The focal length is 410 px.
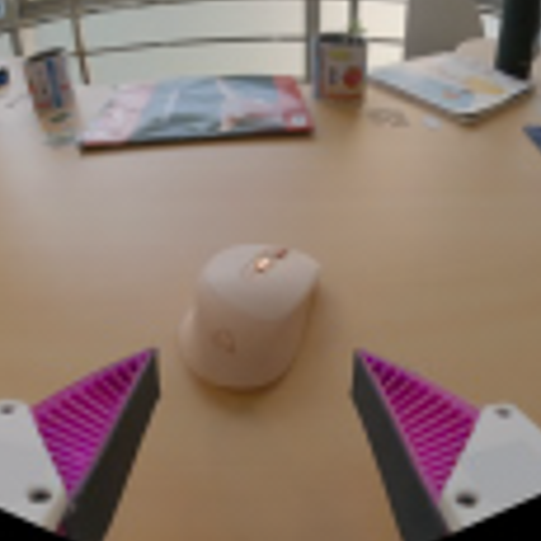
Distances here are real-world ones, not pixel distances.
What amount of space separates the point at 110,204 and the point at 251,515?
291 millimetres

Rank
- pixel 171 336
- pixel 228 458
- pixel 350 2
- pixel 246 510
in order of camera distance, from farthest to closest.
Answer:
pixel 350 2 > pixel 171 336 > pixel 228 458 > pixel 246 510

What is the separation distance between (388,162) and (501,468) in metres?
0.367

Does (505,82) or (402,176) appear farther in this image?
(505,82)

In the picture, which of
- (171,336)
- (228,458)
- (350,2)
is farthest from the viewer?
(350,2)

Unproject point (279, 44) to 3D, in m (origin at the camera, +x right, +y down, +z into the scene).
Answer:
(0.051, -1.018, 1.674)

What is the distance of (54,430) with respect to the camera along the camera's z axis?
9.3 cm

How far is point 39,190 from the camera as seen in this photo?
0.378m

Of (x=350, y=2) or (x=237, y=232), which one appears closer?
(x=237, y=232)

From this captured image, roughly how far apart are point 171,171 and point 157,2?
1615mm

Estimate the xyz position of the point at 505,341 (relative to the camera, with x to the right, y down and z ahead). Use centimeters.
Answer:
(16.0, 5.4, 24.6)

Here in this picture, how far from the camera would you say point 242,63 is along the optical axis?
1.737 m

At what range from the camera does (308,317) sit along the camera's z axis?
26.3 cm

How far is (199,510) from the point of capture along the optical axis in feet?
0.596

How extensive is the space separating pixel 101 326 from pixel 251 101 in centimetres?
35.9

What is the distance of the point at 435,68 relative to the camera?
0.592m

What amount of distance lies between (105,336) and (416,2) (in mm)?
1457

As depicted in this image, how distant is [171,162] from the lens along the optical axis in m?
0.409

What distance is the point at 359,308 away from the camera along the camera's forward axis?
10.77 inches

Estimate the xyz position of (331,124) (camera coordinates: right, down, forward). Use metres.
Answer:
(0.074, -0.170, 0.462)

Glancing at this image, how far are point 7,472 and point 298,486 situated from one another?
0.157 meters

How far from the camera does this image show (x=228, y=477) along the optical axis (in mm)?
196

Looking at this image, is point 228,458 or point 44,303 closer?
point 228,458
